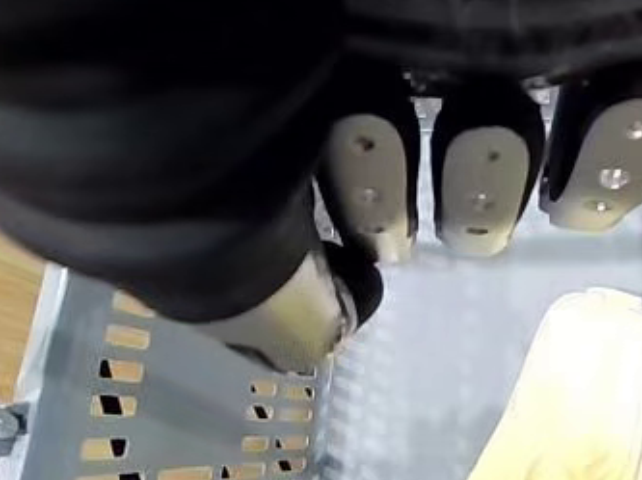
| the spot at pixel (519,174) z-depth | 0.085 metres. |
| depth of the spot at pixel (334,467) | 0.348 metres. |
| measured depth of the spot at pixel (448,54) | 0.070 metres. |
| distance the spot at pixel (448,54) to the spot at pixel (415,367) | 0.295 metres. |
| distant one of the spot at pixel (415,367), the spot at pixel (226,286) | The spot at pixel (415,367). |
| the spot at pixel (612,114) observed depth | 0.073 metres. |
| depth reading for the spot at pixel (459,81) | 0.076 metres. |
